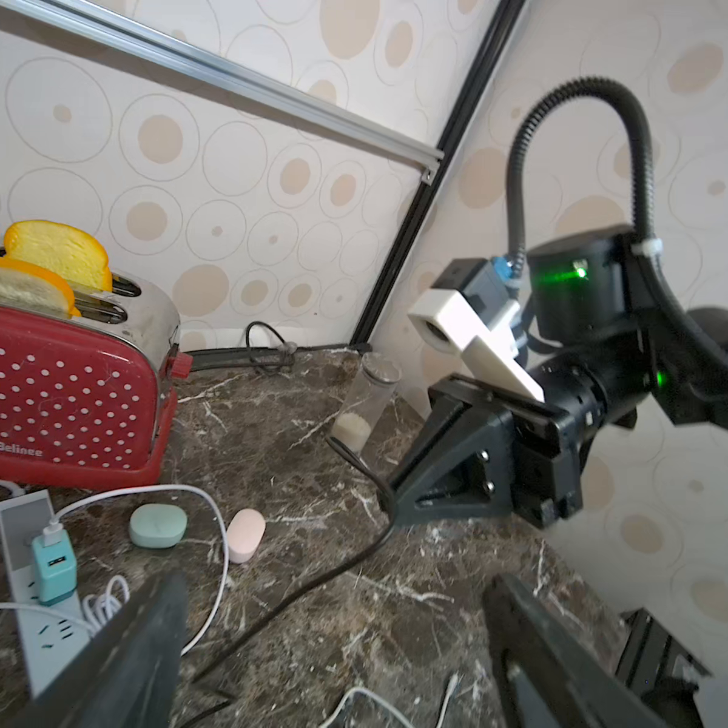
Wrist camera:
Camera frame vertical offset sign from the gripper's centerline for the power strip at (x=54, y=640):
down
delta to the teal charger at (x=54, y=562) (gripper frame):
left 23.1 centimetres, down 20.5 centimetres and forward 17.1 centimetres
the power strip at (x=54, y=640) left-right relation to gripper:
left
